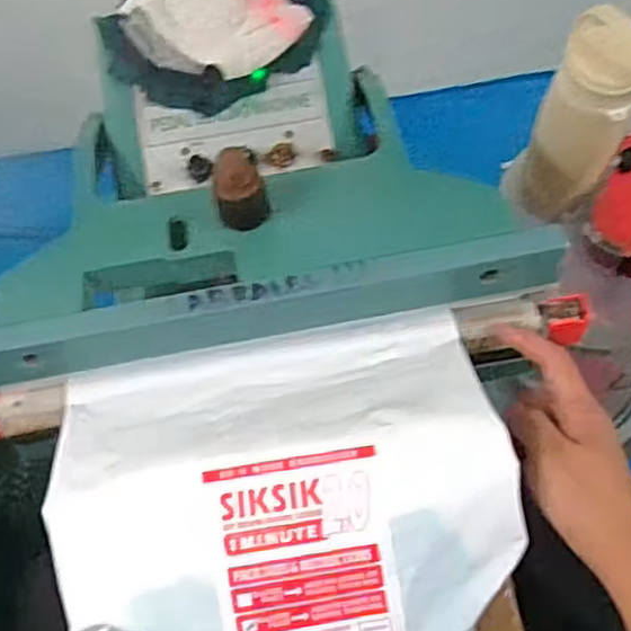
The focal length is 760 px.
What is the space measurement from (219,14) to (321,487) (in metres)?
0.327

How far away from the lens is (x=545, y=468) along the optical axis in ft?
1.384

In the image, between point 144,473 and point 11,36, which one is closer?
point 144,473

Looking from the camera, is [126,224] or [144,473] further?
[126,224]

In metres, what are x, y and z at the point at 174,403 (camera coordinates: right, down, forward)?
(-0.088, 0.055, 0.472)

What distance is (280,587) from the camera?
403 millimetres

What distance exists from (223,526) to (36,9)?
3.513ft

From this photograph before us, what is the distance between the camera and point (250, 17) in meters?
0.514

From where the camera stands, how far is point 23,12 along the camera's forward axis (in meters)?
1.201

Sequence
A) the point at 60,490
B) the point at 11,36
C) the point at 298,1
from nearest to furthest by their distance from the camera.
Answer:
the point at 60,490
the point at 298,1
the point at 11,36

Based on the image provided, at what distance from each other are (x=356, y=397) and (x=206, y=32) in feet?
0.883

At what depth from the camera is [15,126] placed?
131.6 centimetres

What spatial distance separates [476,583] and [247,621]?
0.406ft

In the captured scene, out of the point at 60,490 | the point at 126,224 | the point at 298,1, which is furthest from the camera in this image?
the point at 298,1

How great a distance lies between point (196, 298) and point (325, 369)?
0.095 meters

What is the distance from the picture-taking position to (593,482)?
411 millimetres

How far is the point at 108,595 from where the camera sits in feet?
1.315

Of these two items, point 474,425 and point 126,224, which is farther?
point 126,224

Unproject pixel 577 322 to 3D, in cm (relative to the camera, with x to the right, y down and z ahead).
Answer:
(17.3, 0.5, 49.9)

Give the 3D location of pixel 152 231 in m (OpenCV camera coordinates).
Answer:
(-0.099, -0.051, 0.459)

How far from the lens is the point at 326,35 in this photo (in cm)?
52.9

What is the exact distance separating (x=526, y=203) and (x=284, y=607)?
447 mm

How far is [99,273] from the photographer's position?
44.3 centimetres
